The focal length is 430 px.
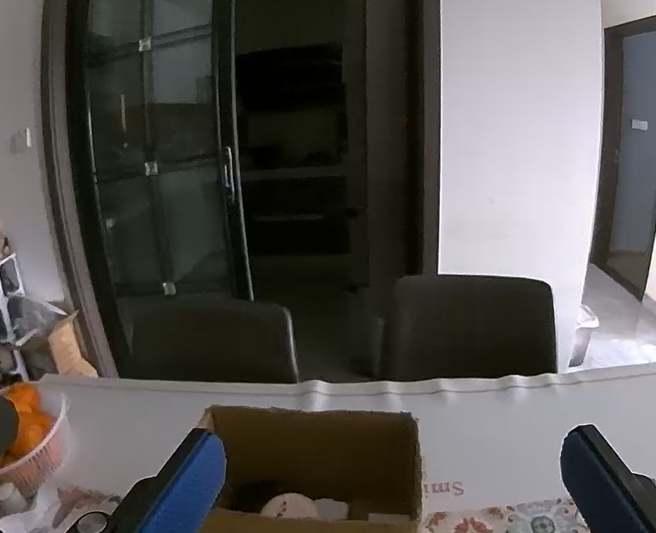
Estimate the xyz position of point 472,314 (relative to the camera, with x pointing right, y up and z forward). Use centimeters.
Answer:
(30.8, -10.0, 89.0)

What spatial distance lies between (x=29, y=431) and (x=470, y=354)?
0.849 metres

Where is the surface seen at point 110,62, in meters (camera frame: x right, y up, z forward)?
(-0.916, 0.847, 1.491)

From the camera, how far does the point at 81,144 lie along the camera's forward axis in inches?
62.76

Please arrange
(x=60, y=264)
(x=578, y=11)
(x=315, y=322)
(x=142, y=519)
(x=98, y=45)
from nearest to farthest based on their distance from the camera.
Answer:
(x=142, y=519)
(x=578, y=11)
(x=98, y=45)
(x=60, y=264)
(x=315, y=322)

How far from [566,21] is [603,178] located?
2.544 meters

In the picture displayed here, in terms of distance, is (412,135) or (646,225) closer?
(412,135)

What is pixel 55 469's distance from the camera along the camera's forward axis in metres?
0.539

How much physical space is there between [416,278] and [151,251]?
1.260 meters

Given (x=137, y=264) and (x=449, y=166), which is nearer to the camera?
(x=449, y=166)

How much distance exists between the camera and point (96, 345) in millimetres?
1814

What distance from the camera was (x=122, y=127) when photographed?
158.3 centimetres

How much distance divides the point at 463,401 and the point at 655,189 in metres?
2.941

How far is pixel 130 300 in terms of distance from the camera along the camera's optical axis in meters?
1.847

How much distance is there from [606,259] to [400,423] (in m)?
3.784

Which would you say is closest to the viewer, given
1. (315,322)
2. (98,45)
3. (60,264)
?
(98,45)

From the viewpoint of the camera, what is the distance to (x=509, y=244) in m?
1.484

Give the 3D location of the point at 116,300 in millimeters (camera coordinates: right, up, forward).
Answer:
(-990, -135, 1850)

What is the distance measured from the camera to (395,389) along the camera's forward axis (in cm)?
72.7

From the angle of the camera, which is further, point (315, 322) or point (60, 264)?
point (315, 322)

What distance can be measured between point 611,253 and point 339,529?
3.925m

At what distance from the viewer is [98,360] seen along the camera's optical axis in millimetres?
1823

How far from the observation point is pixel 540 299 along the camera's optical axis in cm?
85.8
